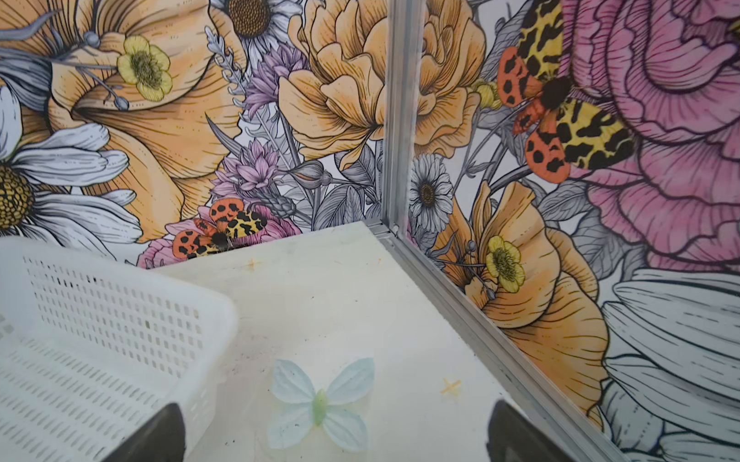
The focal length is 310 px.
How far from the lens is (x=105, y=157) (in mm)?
372

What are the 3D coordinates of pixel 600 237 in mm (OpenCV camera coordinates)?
(194, 6, 287)

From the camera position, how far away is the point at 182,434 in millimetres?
82

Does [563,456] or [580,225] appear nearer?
[563,456]

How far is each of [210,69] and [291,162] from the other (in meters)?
0.160

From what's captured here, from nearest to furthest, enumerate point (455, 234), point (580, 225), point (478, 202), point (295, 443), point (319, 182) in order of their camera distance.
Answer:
1. point (295, 443)
2. point (580, 225)
3. point (478, 202)
4. point (455, 234)
5. point (319, 182)

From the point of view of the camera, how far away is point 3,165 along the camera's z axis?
1.084 feet

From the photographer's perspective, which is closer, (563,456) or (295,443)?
(563,456)

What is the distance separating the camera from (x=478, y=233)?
0.422 m

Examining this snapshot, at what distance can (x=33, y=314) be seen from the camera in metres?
0.314

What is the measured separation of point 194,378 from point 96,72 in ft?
1.212

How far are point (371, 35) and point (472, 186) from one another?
9.89 inches

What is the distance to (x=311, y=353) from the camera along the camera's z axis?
316 millimetres

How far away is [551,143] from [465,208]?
0.139 metres

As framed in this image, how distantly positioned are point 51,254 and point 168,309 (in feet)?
0.498

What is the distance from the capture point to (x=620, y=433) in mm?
298

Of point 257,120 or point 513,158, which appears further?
point 257,120

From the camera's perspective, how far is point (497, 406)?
0.091 meters

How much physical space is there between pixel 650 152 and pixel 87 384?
517 millimetres

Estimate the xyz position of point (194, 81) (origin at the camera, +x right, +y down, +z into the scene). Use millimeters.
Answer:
(-230, -182, 383)

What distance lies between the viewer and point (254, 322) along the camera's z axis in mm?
347

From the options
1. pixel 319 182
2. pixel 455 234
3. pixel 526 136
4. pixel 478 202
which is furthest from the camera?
pixel 319 182

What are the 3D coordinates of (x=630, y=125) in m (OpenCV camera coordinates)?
(0.189, -0.072, 0.254)
